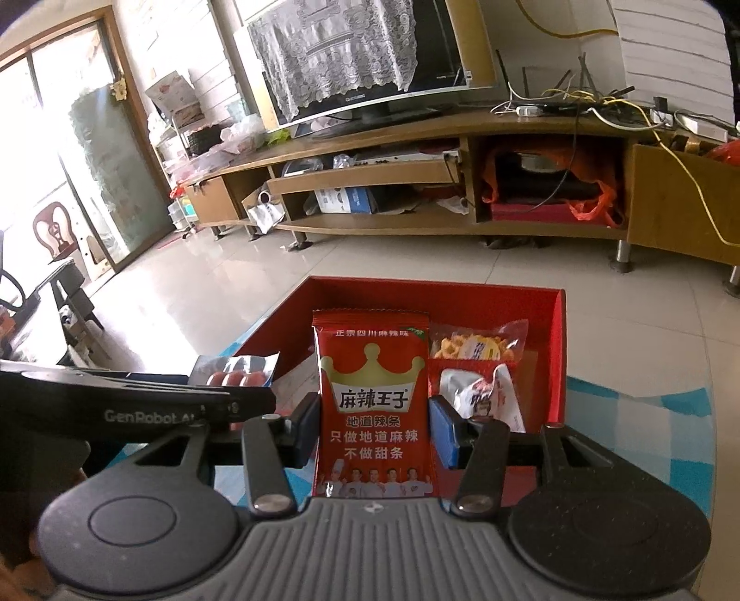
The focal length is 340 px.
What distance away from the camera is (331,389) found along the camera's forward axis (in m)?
0.139

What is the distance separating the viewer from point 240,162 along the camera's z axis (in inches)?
47.15

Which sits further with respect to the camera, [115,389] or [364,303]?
[364,303]

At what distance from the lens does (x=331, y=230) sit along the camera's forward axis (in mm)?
1081

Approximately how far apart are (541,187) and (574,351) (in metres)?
0.404

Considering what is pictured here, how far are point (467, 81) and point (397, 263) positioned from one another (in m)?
0.589

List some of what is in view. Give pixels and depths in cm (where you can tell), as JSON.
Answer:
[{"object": "glass door", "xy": [93, 185]}, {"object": "long wooden TV stand", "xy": [416, 153], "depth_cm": 79.8}, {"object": "lace-draped TV", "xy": [370, 60]}]

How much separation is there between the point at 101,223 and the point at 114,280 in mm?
518

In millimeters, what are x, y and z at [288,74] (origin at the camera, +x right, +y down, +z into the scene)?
(-299, -883, 977)

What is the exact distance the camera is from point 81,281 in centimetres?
120.7

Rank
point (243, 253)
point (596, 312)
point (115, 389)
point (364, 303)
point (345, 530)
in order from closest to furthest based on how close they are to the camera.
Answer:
point (345, 530) → point (115, 389) → point (364, 303) → point (596, 312) → point (243, 253)

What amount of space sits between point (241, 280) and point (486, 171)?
3.133 feet

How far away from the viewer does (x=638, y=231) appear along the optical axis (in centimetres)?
58.6

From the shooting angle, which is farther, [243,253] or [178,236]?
[178,236]

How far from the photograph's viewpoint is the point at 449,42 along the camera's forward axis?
69.5cm

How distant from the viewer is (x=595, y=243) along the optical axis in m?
0.840

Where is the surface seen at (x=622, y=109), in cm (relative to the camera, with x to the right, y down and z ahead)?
(61.0, -51.8, 55.3)

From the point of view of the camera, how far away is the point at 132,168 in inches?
82.66
